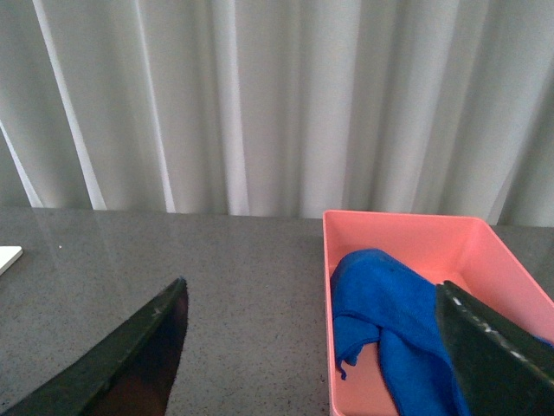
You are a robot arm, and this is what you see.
Which one's further back, the bin at (407, 229) or the point at (363, 322)? -> The bin at (407, 229) is further away.
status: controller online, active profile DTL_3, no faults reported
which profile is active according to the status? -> the active profile is DTL_3.
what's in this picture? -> a pinkish-orange open box with a crumpled blue cloth in it sits on a dark grey surface in front of a pale grey curtain, with dark blurry gripper fingers at the bottom.
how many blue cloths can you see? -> just one
The point at (112, 382) closer than 0.1 m to the lens? -> Yep.
Of the point at (438, 207) and the point at (67, 262), which has the smaller depth? -> The point at (67, 262) is nearer the lens.
